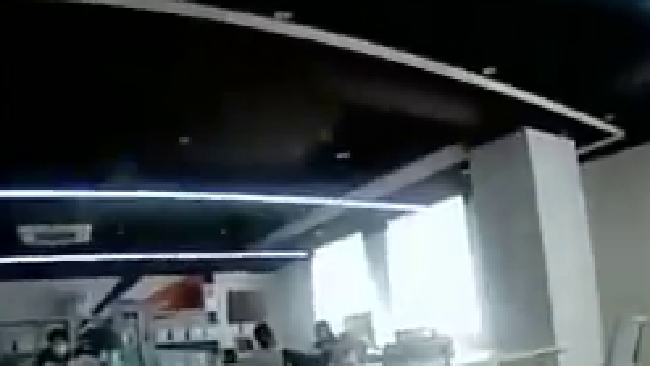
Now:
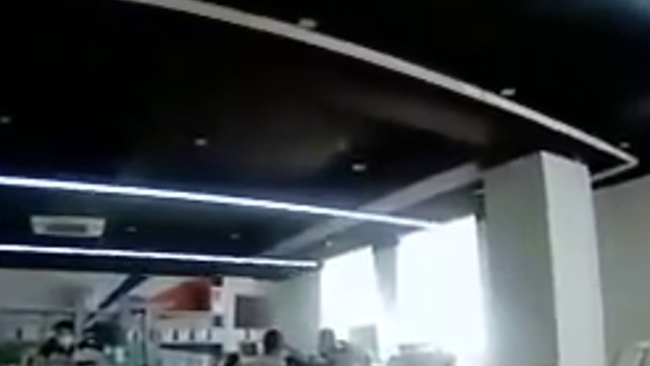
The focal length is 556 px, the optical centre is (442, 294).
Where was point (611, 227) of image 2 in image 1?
[601, 200]
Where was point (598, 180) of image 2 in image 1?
[585, 153]
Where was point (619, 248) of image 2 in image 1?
[610, 221]
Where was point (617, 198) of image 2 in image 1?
[604, 171]
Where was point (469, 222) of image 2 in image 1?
[457, 203]
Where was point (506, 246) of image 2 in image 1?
[495, 224]
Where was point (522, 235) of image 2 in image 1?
[510, 213]
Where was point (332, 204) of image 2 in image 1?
[319, 193]
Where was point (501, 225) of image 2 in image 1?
[488, 204]
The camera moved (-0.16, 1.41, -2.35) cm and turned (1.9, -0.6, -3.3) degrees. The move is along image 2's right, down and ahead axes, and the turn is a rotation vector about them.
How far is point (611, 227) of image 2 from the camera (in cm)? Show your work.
Match in image 1: (601, 200)
Lens distortion: too large to triangulate
Estimated depth ≈ 569.3 cm
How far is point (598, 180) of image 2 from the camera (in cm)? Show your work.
Match in image 1: (585, 153)
Lens distortion: too large to triangulate
Estimated depth ≈ 571.8 cm
